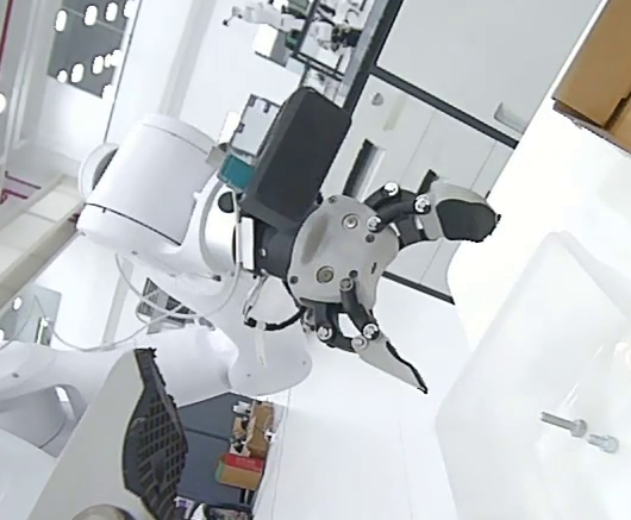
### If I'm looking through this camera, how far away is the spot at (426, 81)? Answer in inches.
Around 42.5 inches.

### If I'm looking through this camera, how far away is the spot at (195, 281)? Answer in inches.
Around 17.8 inches.

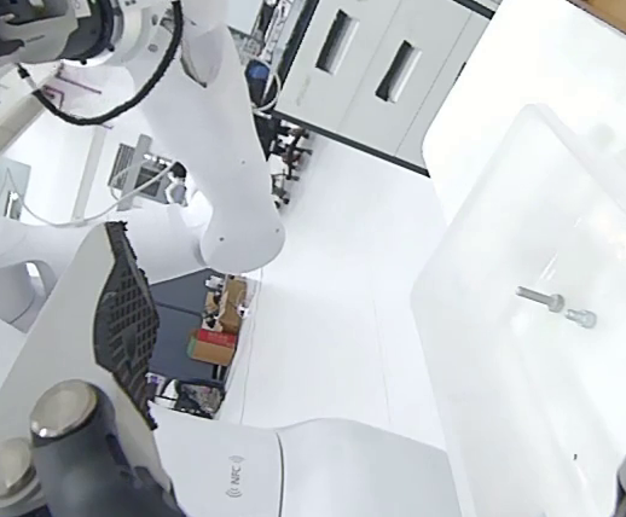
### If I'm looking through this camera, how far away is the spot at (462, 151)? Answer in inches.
Around 28.6 inches.

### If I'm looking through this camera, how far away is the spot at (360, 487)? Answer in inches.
Around 19.8 inches.

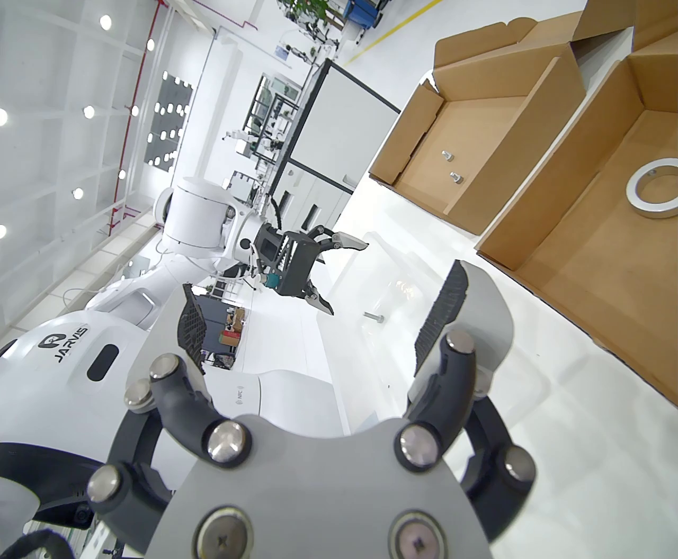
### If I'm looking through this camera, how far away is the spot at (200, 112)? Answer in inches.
Around 201.5 inches.

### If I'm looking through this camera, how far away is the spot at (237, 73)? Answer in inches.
Around 194.9 inches.

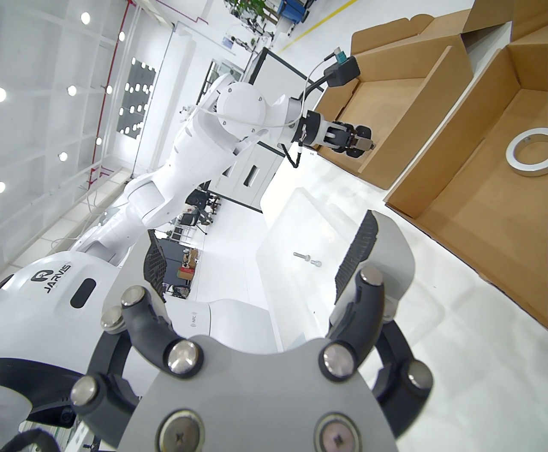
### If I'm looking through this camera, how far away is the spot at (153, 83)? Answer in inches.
Around 199.0 inches.

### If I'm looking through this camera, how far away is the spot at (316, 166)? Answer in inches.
Around 22.8 inches.

